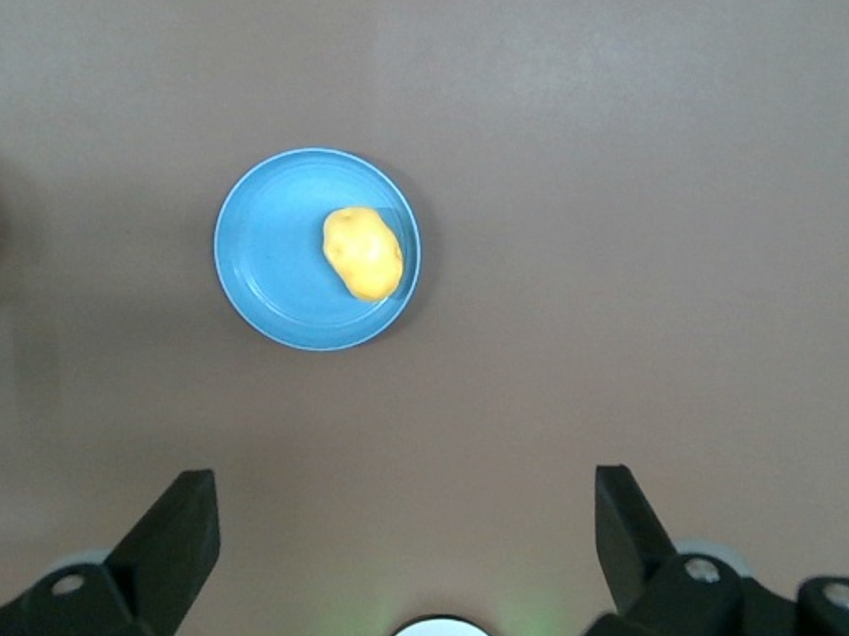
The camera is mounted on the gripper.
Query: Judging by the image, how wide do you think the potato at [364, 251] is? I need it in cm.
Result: 6.5
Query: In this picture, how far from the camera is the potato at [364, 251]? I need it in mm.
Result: 590
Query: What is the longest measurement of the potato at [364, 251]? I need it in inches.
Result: 3.7
